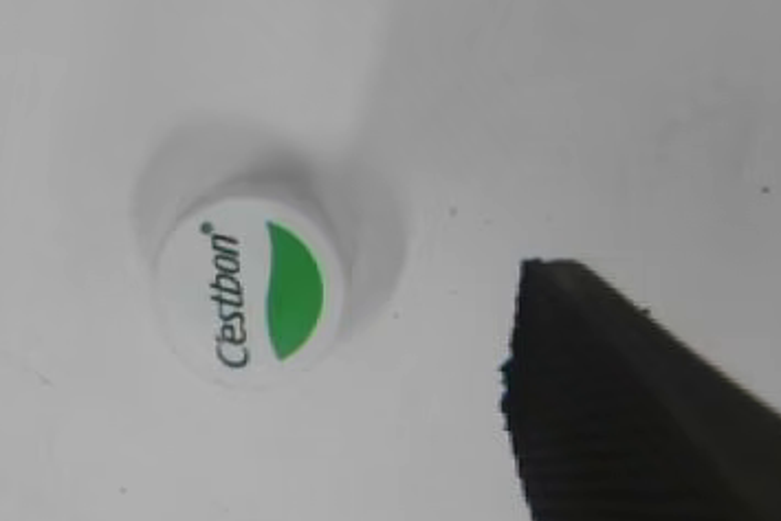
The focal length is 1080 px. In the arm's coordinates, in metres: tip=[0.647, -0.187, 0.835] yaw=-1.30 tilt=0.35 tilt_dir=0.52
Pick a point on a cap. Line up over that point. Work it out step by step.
Cap: pixel (254, 284)
Spot straight below the gripper: (260, 266)
Error right in the image ≈ -0.001 m
Error up in the image ≈ -0.003 m
Image right, in the arm's axes = (cos(yaw), sin(yaw)) = (cos(-1.30), sin(-1.30)) = (0.267, -0.964)
Image up, in the arm's axes = (-sin(yaw), cos(yaw)) = (0.964, 0.267)
Move = error right × image right + error up × image up = -0.001 × (0.267, -0.964) + (-0.003) × (0.964, 0.267) = (-0.003, 0.000) m
Target = tip + move = (0.647, -0.187) + (-0.003, 0.000) = (0.644, -0.187) m
Length of the move = √((-0.003)² + 0.000²) = 0.003 m
Lined up already (within 0.02 m)? 0.003 < 0.02, so yes
